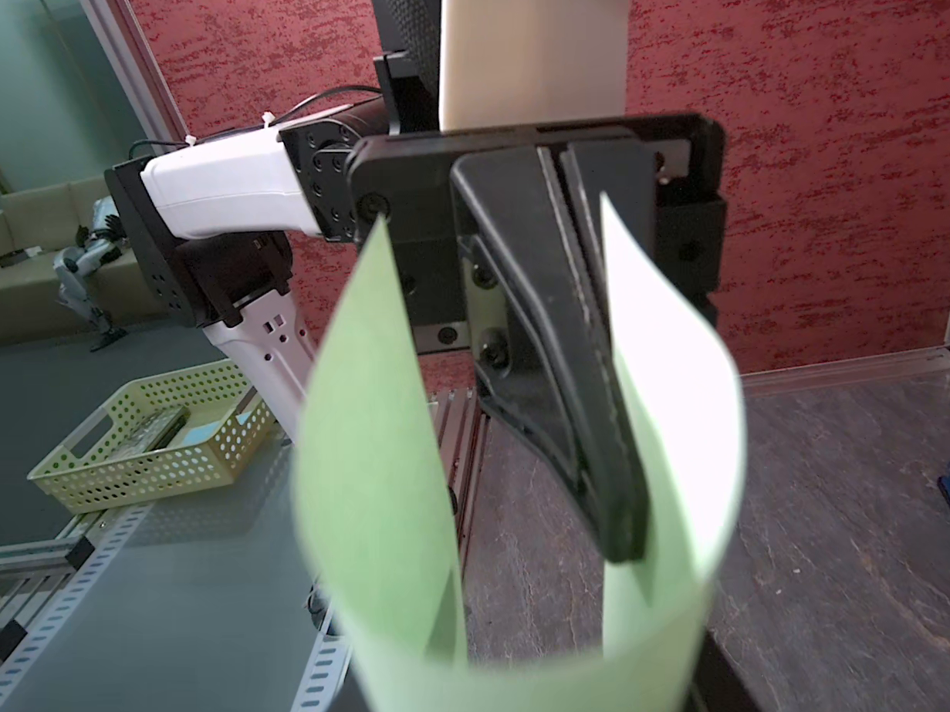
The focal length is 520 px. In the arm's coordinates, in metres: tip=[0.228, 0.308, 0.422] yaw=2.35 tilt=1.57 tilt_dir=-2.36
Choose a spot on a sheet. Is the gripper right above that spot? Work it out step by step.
Sheet: pixel (627, 686)
Going straight down, the gripper lands: below the image
Error right in the image ≈ 0.014 m
Error up in the image ≈ -0.030 m (as if seen from straight overhead; perspective puts the point's pixel above the landing spot)
Image right, in the arm's axes = (cos(yaw), sin(yaw)) = (cos(2.35), sin(2.35)) = (-0.703, 0.711)
Image up, in the arm's axes = (-sin(yaw), cos(yaw)) = (-0.711, -0.703)
Move = error right × image right + error up × image up = 0.014 × (-0.703, 0.711) + (-0.030) × (-0.711, -0.703) = (0.011, 0.031) m
Target = tip + move = (0.228, 0.308) + (0.011, 0.031) = (0.239, 0.339) m
Length of the move = √(0.011² + 0.031²) = 0.033 m
Lined up (within 0.02 m)? 0.033 ≥ 0.02, so no
